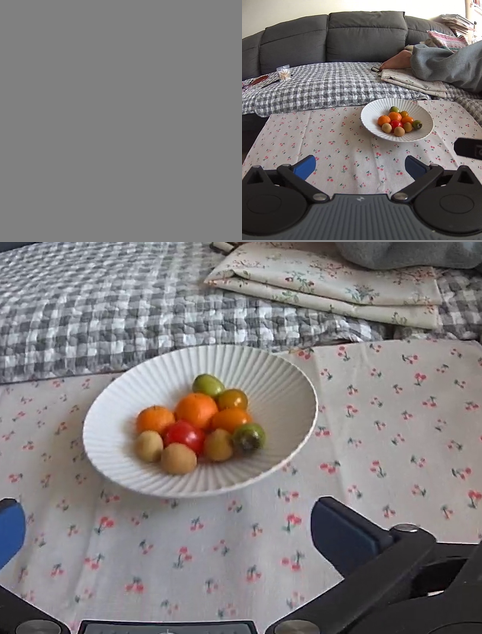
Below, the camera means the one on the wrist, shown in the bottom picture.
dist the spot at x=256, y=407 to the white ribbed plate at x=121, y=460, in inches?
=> 5.5 in
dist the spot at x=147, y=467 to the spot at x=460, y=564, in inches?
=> 12.5 in
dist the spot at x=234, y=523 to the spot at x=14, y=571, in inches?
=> 7.3 in
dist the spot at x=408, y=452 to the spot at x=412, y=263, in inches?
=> 11.2 in
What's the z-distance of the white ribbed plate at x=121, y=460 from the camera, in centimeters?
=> 37.4 cm
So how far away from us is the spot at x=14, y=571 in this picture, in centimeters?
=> 32.0 cm
